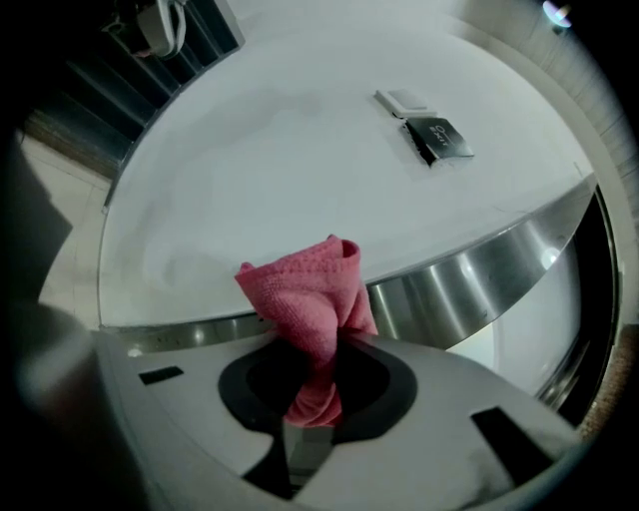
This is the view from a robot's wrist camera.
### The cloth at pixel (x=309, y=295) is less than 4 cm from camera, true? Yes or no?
no

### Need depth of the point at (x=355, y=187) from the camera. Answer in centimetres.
around 15.7 cm

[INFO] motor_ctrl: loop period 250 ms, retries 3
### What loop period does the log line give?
The loop period is 250 ms.

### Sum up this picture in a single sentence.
A robot-style gripper holds a pink cloth near a white surface that has two small items lying on it.

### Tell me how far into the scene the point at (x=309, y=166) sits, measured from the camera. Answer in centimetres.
around 17.0 cm

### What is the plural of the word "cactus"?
Cacti or cactuses

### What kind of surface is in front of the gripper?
It is a smooth white surface with a curved, shiny metal strip along one edge.

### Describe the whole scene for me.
A gripper at the bottom of the view holds a bunched-up pink cloth over a white surface with a shiny metal edge. Farther back on the surface are a small white item and a dark, shiny, squarish item with light lettering. The corners of the picture are dark, as with a fisheye lens.

